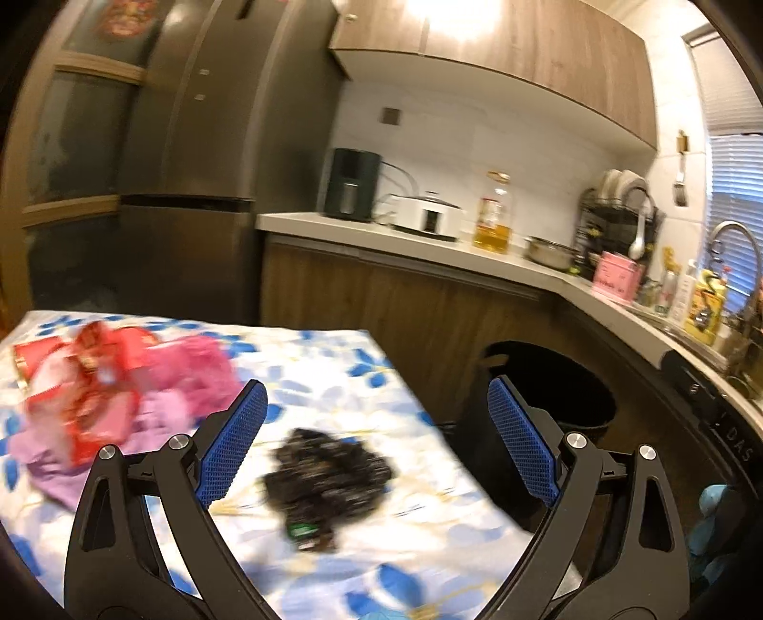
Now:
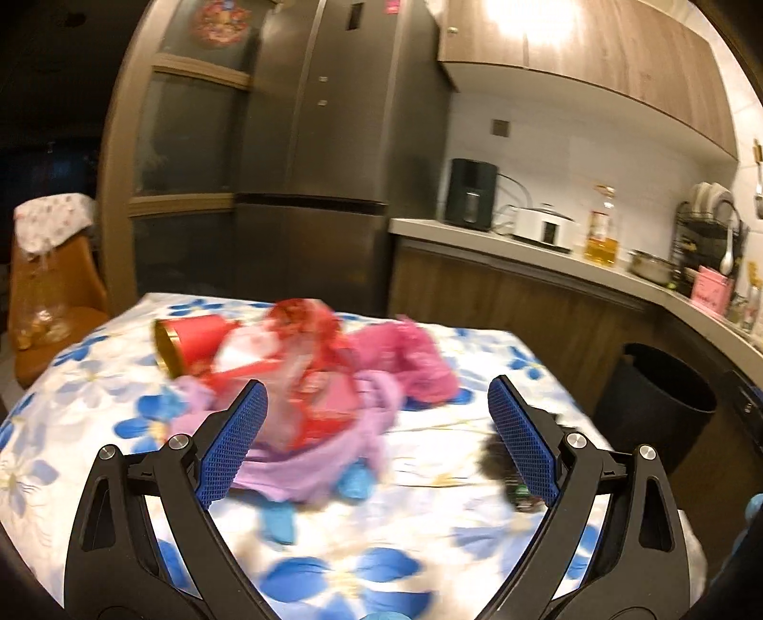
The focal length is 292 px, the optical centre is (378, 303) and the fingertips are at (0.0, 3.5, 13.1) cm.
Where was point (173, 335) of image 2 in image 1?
[20, 360]
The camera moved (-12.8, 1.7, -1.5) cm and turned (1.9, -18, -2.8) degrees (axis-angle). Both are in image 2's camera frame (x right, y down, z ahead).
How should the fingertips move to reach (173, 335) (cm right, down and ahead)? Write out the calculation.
Same point in image 1: (20, 360)
Lens distortion: too large to triangulate
Depth ≈ 23.7 cm
Right of the camera ≈ -20.5 cm
Down from the camera ≈ 3.2 cm
Offset = (right, down, depth) − fingertips = (-20.5, 3.2, 23.7) − (0.0, 3.5, 13.1) = (-20.5, -0.3, 10.6) cm
Is that point where the fingertips would close? no
